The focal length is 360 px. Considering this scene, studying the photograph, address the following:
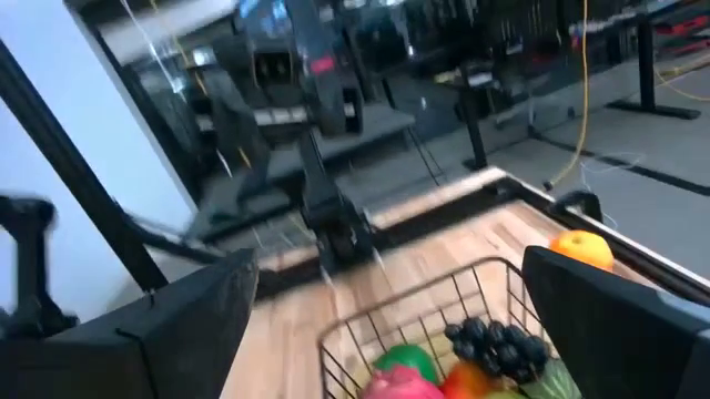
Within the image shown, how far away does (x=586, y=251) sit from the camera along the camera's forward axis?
0.469 m

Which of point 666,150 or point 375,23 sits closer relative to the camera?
point 666,150

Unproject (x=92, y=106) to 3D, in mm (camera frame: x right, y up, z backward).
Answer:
(-2241, 764, -2941)

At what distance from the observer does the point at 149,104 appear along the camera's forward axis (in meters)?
3.421

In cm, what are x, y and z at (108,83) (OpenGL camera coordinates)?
(-222.1, 100.6, -309.2)

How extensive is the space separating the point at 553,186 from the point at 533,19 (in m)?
1.091

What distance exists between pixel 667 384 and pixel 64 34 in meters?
3.939

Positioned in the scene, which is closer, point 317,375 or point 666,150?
point 317,375

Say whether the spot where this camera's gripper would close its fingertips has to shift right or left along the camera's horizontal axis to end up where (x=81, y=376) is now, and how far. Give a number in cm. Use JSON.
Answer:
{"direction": "left", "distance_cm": 4.8}

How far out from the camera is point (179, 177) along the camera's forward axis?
3586 mm

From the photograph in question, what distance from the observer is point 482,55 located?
8.825ft

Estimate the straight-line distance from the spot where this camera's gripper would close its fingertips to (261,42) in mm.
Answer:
387

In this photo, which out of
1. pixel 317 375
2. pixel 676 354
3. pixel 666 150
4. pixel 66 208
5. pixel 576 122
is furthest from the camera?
pixel 576 122

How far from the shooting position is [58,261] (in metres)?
2.661

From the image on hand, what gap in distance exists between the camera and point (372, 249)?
2.343 ft

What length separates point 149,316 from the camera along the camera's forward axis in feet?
0.208

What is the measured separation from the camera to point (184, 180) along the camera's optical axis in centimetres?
361.8

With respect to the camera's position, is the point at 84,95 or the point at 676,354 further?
the point at 84,95

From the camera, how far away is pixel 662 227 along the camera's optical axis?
1.729m

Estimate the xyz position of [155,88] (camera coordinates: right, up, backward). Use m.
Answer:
(-1.977, 1.060, -3.397)

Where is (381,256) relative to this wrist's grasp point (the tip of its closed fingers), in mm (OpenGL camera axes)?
(26, -97, -610)

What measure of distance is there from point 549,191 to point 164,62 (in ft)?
11.358

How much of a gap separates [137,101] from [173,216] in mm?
1135

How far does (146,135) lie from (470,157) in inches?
119.77

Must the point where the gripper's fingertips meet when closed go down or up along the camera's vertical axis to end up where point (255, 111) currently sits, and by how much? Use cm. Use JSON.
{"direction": "up", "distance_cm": 11.4}

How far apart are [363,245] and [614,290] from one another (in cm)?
65.1

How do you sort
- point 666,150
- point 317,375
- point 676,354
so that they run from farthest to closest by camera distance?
point 666,150 > point 317,375 > point 676,354
